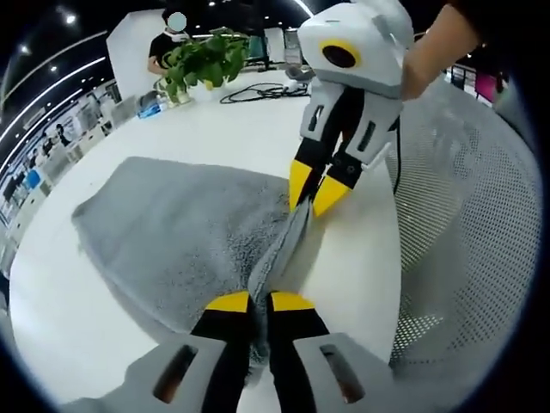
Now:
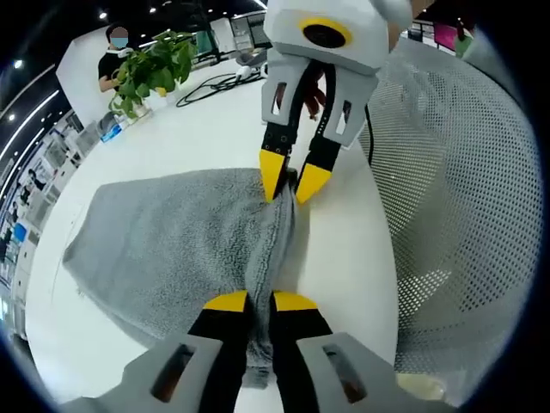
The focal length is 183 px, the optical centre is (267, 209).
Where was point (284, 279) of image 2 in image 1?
[287, 282]
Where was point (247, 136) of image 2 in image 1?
[282, 146]
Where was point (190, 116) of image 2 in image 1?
[231, 115]
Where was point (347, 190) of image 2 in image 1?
[365, 215]
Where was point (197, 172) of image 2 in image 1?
[230, 166]
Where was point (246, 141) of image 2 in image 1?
[280, 151]
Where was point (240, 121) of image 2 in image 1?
[278, 131]
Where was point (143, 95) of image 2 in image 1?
[189, 84]
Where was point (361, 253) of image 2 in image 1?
[366, 274]
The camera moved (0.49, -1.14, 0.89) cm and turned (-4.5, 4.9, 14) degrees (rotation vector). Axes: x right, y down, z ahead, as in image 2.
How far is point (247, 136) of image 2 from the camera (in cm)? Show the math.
Same point in image 1: (282, 146)
Lens distortion: small
Corrected for the turn = (282, 146) rotated by (4.5, -4.9, -14) degrees = (249, 130)
Shift in y = 130 - 136 = -6 px, too small to triangulate
Depth by eye ≈ 25.2 cm
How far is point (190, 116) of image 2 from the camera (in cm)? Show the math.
Same point in image 1: (231, 115)
Lens distortion: too large to triangulate
Depth by eye ≈ 36.8 cm
